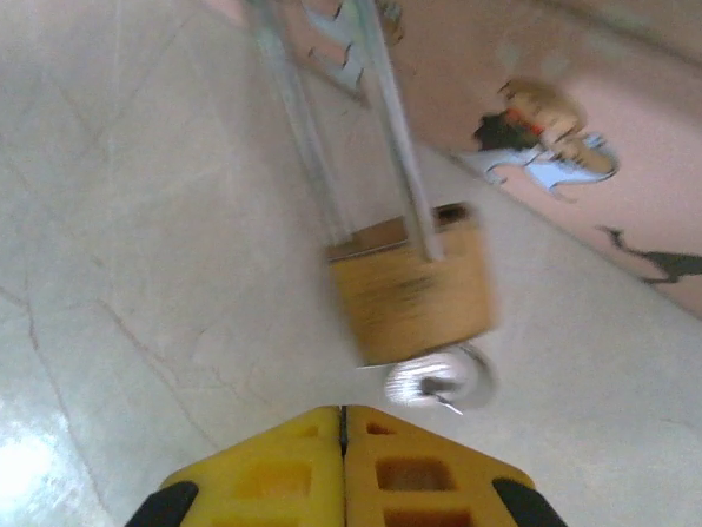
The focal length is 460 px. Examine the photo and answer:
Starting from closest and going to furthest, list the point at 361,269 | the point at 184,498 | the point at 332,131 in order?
1. the point at 184,498
2. the point at 361,269
3. the point at 332,131

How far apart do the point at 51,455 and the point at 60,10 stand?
3.92 inches

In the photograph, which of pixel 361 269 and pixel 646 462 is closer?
pixel 361 269

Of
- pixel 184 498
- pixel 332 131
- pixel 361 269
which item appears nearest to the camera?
pixel 184 498

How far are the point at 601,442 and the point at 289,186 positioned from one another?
0.09 m

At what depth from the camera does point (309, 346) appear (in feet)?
0.34

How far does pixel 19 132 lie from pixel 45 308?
40mm

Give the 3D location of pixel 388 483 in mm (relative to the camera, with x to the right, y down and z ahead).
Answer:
(6, 35, 73)

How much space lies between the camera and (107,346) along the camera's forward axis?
0.10 metres

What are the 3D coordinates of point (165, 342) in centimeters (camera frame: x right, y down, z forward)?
(-4.1, 1.7, 10.0)

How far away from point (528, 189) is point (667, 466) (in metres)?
0.07

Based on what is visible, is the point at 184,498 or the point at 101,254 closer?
the point at 184,498

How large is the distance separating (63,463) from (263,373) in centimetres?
4.5

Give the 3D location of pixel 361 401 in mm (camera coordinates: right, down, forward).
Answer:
(2, 31, 104)

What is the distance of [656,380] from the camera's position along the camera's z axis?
0.11 meters

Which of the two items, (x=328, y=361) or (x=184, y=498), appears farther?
(x=328, y=361)

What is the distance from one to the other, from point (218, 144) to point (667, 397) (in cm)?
12.2

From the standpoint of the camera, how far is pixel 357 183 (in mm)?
108

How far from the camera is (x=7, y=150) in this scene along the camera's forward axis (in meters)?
0.10

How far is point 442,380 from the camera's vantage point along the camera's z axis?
0.349 feet

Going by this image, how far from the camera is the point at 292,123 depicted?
4.24 inches

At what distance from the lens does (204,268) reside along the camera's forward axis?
0.336 ft

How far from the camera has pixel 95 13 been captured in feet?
0.34
